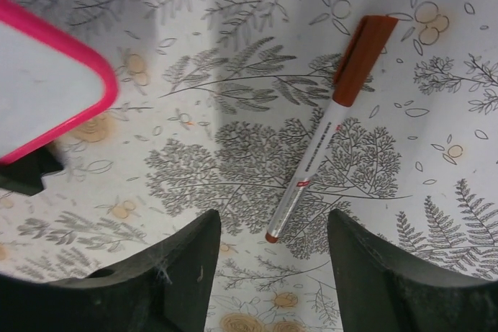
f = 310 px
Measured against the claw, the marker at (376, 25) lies right.
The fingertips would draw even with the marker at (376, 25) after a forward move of 5.3 cm.
